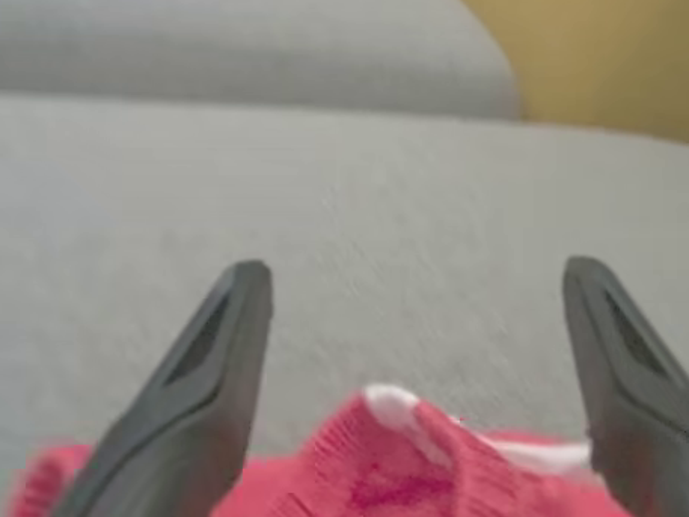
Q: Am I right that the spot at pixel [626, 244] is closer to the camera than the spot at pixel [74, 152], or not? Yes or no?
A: no
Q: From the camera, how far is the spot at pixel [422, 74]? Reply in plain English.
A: The distance between the lens and the spot at pixel [422, 74] is 0.604 m.
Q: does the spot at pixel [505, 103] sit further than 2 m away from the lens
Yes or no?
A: no
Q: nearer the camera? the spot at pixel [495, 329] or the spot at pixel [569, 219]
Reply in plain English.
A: Checking the spot at pixel [495, 329] against the spot at pixel [569, 219], the one with less depth is the spot at pixel [495, 329].
